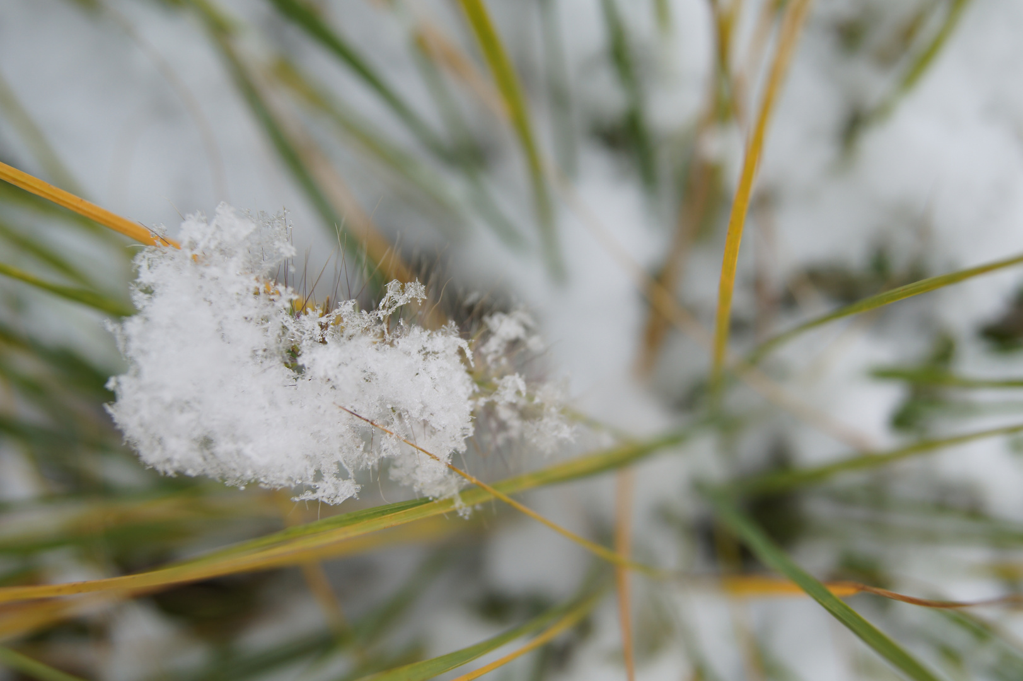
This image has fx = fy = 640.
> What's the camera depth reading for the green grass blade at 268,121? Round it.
3 in.
